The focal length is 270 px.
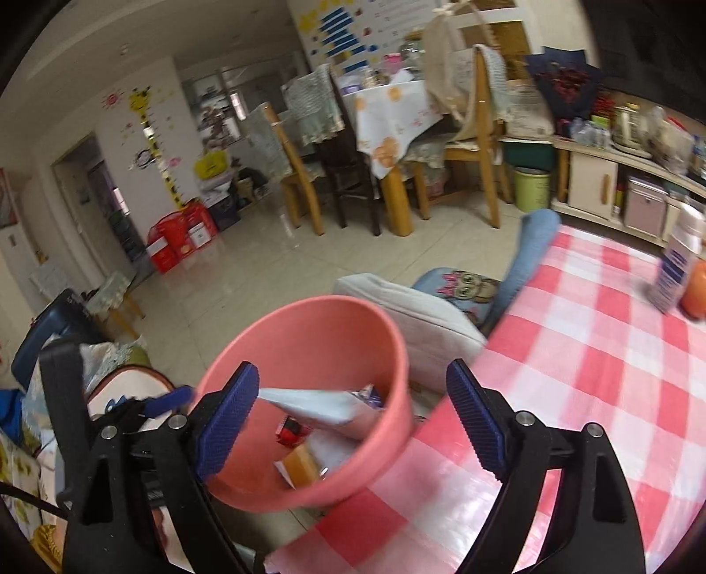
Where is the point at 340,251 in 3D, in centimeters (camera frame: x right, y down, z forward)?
(-7.8, -21.7, 146.0)

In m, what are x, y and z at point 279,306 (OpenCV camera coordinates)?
(-0.355, 0.066, 1.242)

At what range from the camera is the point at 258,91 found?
3379 mm

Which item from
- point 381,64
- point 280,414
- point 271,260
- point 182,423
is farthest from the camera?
point 271,260

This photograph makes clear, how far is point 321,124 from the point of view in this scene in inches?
43.14

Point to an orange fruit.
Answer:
(697,287)

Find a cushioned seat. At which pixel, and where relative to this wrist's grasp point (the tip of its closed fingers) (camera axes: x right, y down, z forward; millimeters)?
[419, 309], offset (71, -17, 169)

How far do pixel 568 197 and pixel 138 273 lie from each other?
411.2 centimetres

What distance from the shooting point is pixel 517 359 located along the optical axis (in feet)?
0.723

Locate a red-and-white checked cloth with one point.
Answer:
(596,353)

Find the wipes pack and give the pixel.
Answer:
(318, 402)

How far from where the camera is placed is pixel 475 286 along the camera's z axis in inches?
23.04

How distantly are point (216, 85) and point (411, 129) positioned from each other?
3580 mm

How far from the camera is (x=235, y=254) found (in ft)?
6.432

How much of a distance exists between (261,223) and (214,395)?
2538 millimetres

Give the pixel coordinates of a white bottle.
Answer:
(680, 274)

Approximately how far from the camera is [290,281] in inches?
54.68

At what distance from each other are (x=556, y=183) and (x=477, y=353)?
136.6cm

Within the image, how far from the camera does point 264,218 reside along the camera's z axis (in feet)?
8.079

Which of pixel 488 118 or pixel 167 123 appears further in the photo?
pixel 167 123

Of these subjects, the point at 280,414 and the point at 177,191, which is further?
the point at 177,191

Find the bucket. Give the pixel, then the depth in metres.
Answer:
[309,318], 0.299 metres

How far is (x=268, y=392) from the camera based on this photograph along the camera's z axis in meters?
0.191
